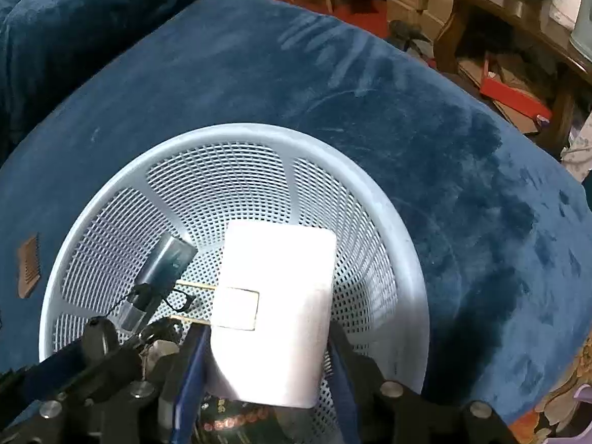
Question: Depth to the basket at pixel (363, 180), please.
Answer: 6 in

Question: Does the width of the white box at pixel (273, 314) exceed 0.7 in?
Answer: yes

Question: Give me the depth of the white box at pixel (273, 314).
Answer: 4 in

